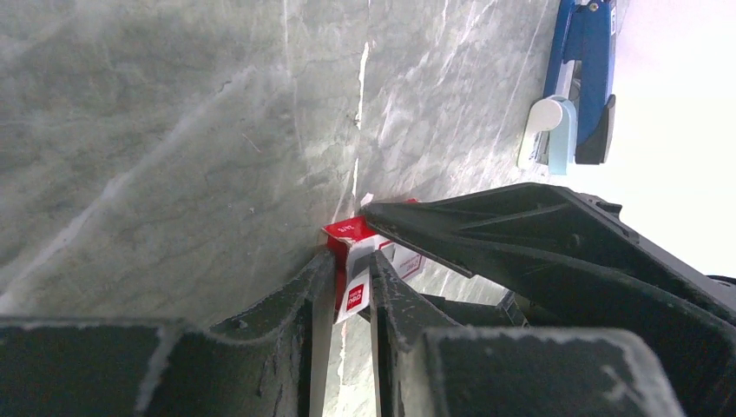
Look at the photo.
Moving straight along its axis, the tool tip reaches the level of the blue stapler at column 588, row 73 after 202 millimetres.
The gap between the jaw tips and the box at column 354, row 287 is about 14 millimetres.
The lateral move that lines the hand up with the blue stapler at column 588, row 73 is 186 millimetres to the right.
